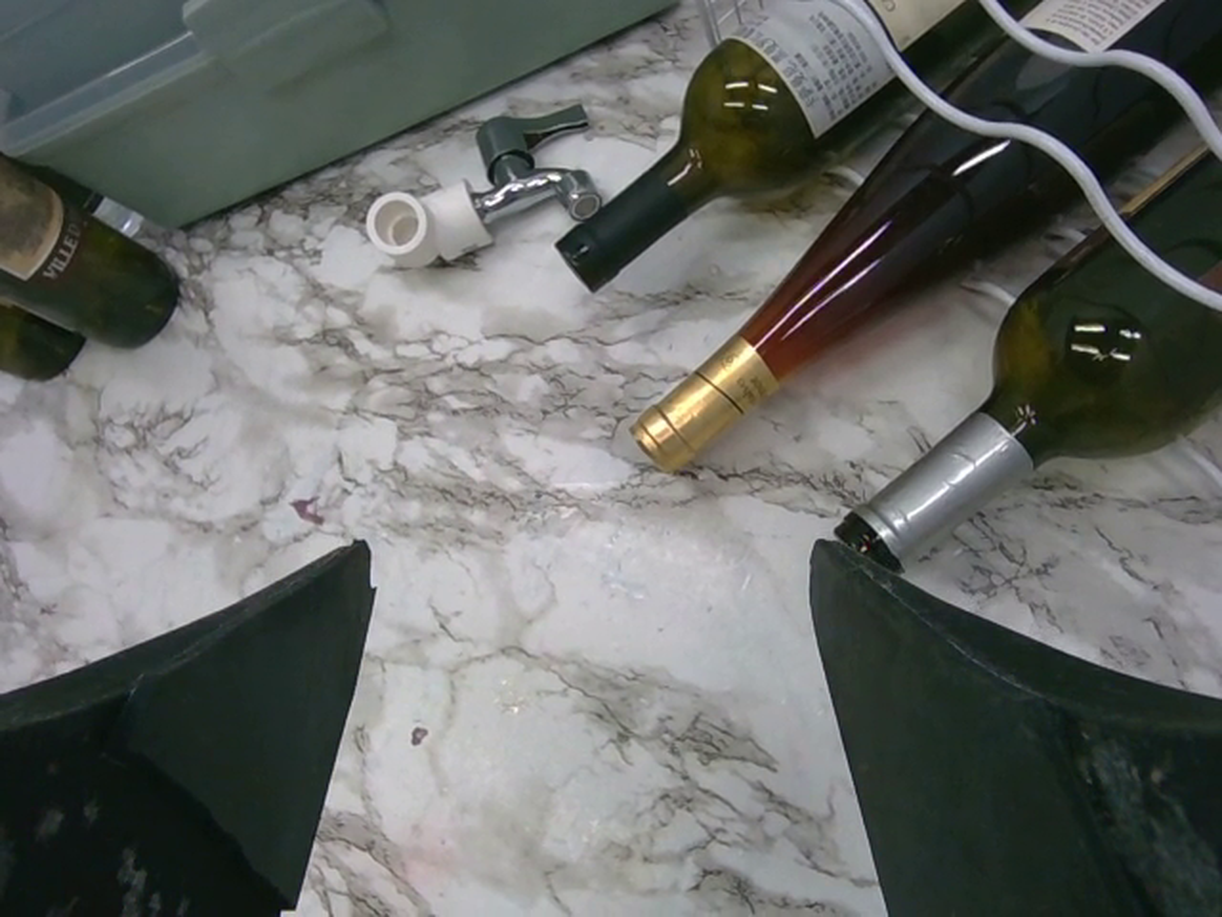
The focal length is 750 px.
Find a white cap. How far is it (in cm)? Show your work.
Pixel: (417, 230)
Endpoints: (369, 235), (479, 218)
Size in the image = sqrt((479 - 369)**2 + (235 - 218)**2) = 111 px
Actual size ~ 5.9 cm
Distance from the camera = focal length * actual size / size in the image = 750 * 5.9 / 111 = 39.9 cm
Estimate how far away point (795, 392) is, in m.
0.350
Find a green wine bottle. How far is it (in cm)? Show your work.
Pixel: (73, 272)
Endpoints: (37, 313), (96, 222)
Size in the image = sqrt((96 - 37)**2 + (313 - 222)**2) = 108 px
Actual size ~ 6.8 cm
Distance from the camera = focal length * actual size / size in the image = 750 * 6.8 / 108 = 47.2 cm
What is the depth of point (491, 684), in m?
0.357
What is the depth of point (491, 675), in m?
0.358
